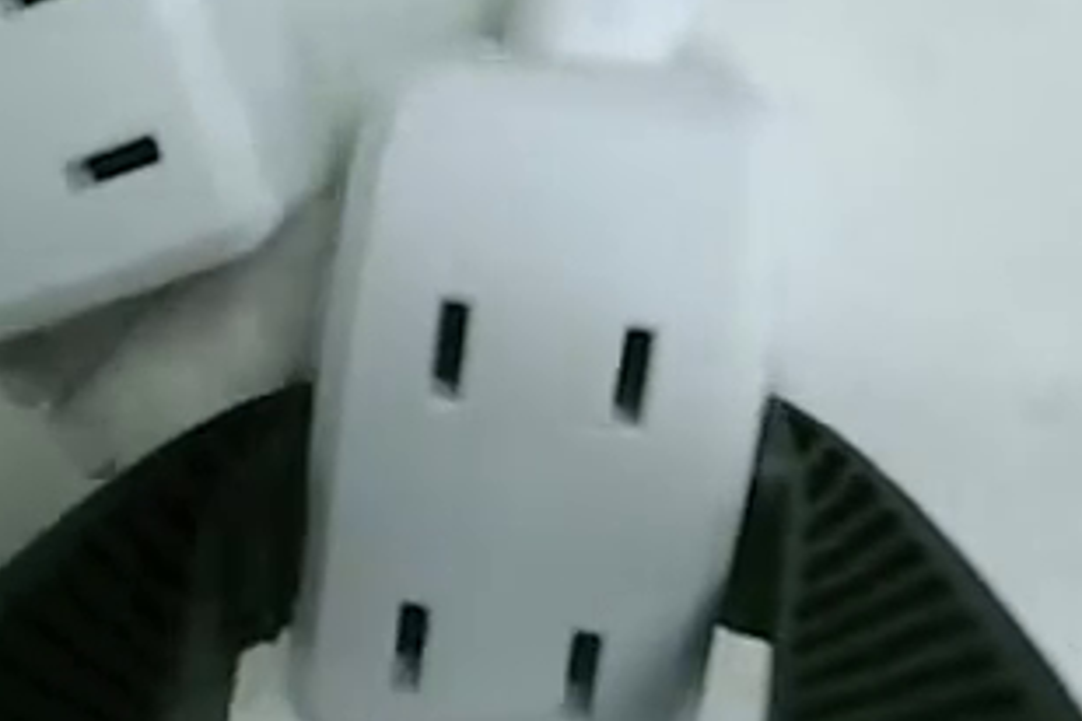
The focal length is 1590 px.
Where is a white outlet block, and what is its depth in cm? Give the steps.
Position in the image: (541, 295)
Edge pixels: (324, 331), (769, 389)
Apparent span = √((769 − 324)² + (389 − 331)²) = 449 px
Physical span ≈ 3.2 cm
Distance = focal length × physical span / apparent span = 1590 × 3.2 / 449 = 11.3 cm
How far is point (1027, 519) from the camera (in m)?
0.127
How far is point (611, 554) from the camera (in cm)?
11.4
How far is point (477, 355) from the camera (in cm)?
11.3
